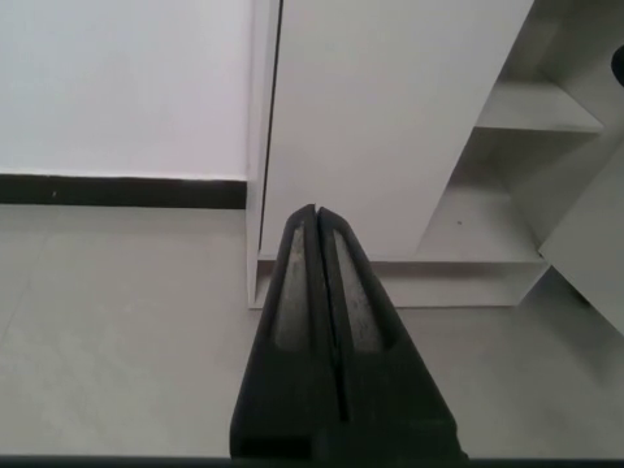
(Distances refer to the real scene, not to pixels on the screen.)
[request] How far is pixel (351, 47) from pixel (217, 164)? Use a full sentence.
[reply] Taking depth into account, pixel (351, 47) and pixel (217, 164) are 346 millimeters apart.
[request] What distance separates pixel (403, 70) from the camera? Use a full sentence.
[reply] The depth at pixel (403, 70) is 367 millimeters.
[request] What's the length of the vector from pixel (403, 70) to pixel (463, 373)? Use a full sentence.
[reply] The straight-line distance between pixel (403, 70) and pixel (463, 373) is 407 millimeters.
